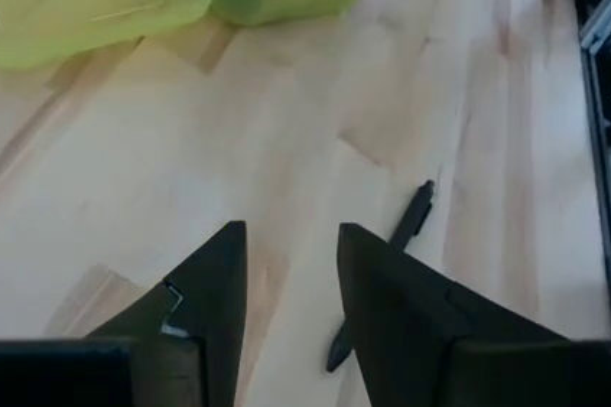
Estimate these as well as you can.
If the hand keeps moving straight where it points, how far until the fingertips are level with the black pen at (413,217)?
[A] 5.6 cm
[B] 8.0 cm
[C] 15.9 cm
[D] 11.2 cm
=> [C]
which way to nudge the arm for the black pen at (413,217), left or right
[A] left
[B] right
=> [B]
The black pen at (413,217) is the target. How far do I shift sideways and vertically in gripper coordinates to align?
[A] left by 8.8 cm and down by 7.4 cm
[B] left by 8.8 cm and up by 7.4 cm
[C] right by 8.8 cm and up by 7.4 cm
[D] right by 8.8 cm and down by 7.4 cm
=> [D]
